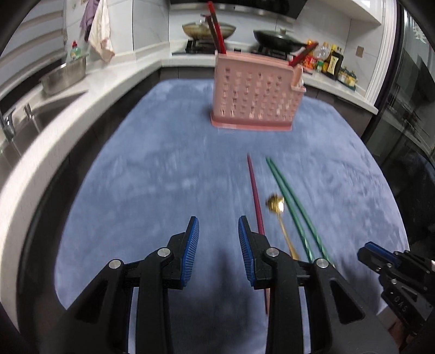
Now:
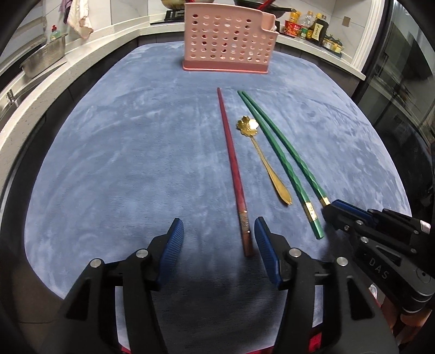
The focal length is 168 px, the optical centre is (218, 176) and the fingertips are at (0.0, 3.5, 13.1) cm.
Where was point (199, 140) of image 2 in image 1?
[234, 219]
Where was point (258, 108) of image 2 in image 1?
[284, 179]
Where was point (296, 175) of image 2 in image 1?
[311, 249]
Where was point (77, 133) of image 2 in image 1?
[108, 189]
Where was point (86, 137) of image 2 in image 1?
[119, 198]
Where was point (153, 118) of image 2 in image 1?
[189, 189]
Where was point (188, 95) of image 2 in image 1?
[220, 162]
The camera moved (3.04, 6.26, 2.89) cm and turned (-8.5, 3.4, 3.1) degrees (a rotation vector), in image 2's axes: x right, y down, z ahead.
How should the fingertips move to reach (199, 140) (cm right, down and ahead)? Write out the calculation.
Match in image 1: (234, 219)
Lens distortion: small
Without the rotation = (234, 219) rotated by (8.5, -3.4, -3.1) degrees = (225, 192)
Parallax in y = 192 - 140 = 52 px
Pixels from centre = 192 - 176 = 16 px
Depth = (focal length * move down - pixels from centre * move ahead) / parallax = (168 * 6.26 - 16 * 2.89) / 52 = (1051.68 - 46.24) / 52 = 1005.44 / 52 = 19.3 cm
Right of the camera: about -2.1 cm
Down from the camera: about -4.3 cm
From the fingertips = (right, down, depth) - fingertips = (-2.1, -4.3, 19.3) - (0.0, 3.5, 13.1) = (-2.1, -7.8, 6.2) cm
Would the fingertips close on that exact spot? no
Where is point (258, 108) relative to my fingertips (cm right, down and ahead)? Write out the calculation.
Match in image 1: (284, 179)
Lens distortion: too large to triangulate
Estimated depth: about 22.5 cm
Right of the camera: about 6.0 cm
Down from the camera: about -9.9 cm
From the fingertips = (right, down, depth) - fingertips = (6.0, -9.9, 22.5) - (0.0, 3.5, 13.1) = (6.0, -13.4, 9.4) cm
Would the fingertips close on that exact spot? no
